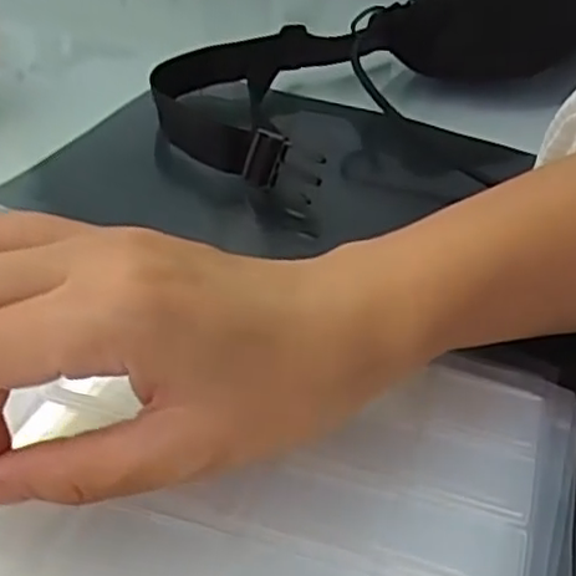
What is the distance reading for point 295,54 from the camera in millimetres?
559

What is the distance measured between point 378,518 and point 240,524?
4.1cm

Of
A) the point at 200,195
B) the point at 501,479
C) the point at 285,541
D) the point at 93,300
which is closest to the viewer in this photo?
the point at 93,300

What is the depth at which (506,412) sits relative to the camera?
27.6cm

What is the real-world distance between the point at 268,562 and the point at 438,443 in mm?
72

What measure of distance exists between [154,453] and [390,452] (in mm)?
80

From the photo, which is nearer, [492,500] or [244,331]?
[244,331]

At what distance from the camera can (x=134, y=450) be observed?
218 mm

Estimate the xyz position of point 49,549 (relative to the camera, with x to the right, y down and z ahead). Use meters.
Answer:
(-0.066, 0.073, 0.227)

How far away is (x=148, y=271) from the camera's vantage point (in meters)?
0.206

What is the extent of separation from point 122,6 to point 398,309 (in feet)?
3.628

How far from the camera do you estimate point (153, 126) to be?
476mm

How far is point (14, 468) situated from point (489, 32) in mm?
451

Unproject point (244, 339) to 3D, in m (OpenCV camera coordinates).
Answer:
(-0.011, 0.014, 0.211)

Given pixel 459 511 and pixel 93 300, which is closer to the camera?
pixel 93 300

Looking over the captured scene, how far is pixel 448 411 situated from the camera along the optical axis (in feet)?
0.893

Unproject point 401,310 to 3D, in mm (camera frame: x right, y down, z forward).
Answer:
(35, 7, 235)

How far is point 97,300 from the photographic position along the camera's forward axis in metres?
0.200

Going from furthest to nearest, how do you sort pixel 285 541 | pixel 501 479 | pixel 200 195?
pixel 200 195
pixel 501 479
pixel 285 541

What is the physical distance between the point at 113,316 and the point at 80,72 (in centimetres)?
144.2

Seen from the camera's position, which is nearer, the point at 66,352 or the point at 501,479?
the point at 66,352

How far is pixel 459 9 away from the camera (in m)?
0.530

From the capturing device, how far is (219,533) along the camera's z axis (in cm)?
23.1
